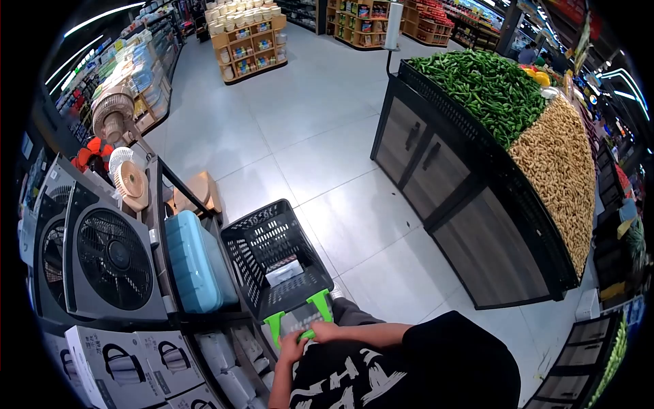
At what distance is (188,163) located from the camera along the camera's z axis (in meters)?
1.910

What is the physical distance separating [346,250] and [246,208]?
2.939 feet

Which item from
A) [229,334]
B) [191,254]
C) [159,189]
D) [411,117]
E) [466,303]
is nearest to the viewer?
[159,189]

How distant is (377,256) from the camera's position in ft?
4.887

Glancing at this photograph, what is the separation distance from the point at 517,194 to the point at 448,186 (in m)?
0.458

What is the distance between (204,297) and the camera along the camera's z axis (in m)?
0.772

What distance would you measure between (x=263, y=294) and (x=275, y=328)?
1.223ft

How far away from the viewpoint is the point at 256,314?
793 millimetres

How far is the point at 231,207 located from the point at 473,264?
196.7 centimetres

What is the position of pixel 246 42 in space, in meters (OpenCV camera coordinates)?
(-1.384, -2.443, 2.199)

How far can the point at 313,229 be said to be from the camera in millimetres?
1551

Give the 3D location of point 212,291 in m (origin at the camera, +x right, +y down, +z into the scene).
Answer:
(-0.597, 0.398, 0.794)

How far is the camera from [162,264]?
0.525 m

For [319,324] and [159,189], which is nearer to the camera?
[319,324]

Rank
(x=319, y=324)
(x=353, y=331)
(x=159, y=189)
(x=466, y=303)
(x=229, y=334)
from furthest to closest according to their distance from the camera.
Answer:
(x=466, y=303) > (x=229, y=334) > (x=159, y=189) > (x=319, y=324) > (x=353, y=331)

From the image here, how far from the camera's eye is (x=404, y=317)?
1312 millimetres

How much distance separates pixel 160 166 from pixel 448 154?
5.020 feet

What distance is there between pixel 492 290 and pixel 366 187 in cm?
130.3

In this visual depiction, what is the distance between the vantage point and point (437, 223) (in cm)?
141.0

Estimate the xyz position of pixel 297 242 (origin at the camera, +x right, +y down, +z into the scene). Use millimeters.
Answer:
(-279, 242, 1360)

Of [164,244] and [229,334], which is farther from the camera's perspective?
[229,334]

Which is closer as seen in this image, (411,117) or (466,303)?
(411,117)

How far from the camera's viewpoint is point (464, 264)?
4.204 feet
